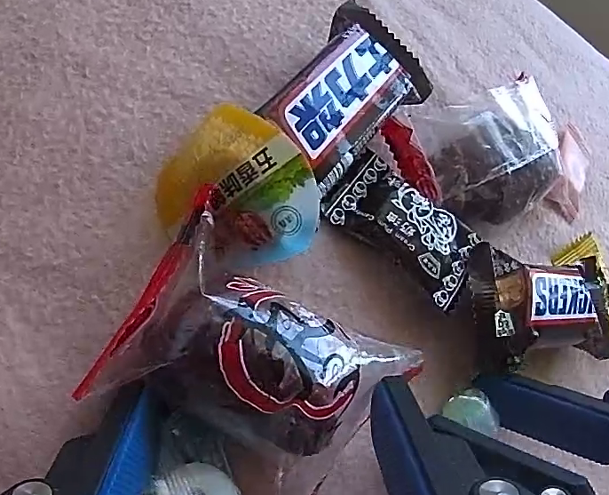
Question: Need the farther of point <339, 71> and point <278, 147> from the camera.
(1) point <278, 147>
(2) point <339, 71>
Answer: 2

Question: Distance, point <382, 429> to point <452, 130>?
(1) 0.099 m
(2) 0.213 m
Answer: 1

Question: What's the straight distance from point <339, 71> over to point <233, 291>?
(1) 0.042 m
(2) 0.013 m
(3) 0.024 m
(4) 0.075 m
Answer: 4

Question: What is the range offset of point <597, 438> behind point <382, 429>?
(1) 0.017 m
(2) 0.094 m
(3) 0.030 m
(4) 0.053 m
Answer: 3

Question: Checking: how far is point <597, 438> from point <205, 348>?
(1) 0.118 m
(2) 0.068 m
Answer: 1

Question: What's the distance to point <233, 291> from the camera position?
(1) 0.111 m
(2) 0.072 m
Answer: 1

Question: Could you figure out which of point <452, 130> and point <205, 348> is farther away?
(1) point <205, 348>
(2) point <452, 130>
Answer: 2

